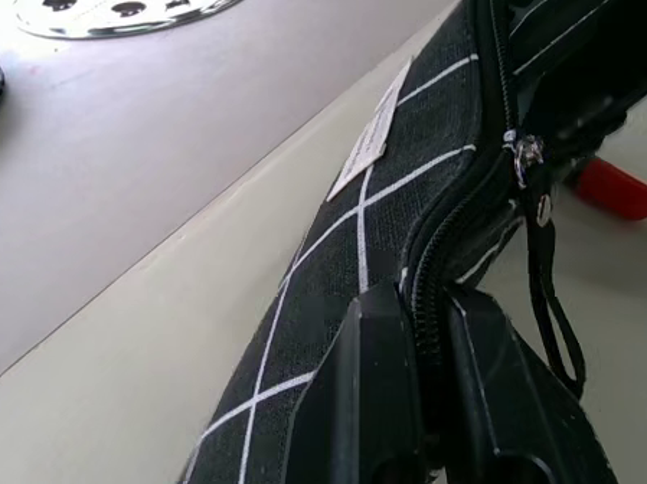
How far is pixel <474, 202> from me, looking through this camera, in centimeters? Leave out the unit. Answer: 11.2
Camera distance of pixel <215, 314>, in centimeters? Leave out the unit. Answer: 23.4
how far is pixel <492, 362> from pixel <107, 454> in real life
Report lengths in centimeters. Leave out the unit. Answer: 16.4
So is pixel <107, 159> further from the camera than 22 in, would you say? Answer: No.
